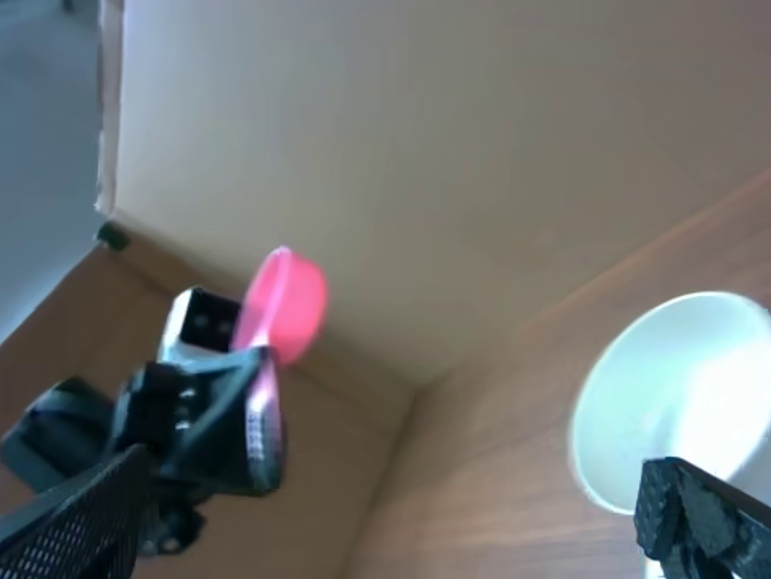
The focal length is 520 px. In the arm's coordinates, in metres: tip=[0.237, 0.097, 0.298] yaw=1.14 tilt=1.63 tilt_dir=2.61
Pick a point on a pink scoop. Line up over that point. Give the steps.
Pink scoop: at (285, 299)
Spot straight below the gripper: below the picture
Offset right in the picture ≈ -0.066 m
Offset up in the picture ≈ 0.200 m
Picture right, in the arm's axes = (cos(yaw), sin(yaw)) = (cos(1.14), sin(1.14)) = (0.418, 0.909)
Picture up, in the arm's axes = (-sin(yaw), cos(yaw)) = (-0.909, 0.418)
Move = offset right × picture right + offset up × picture up = -0.066 × (0.418, 0.909) + 0.200 × (-0.909, 0.418) = (-0.209, 0.024) m
Target = tip + move = (0.237, 0.097) + (-0.209, 0.024) = (0.028, 0.121) m
Distance to move = √((-0.209)² + 0.024²) = 0.210 m
Already lined up (within 0.02 m)? 0.210 ≥ 0.02, so no
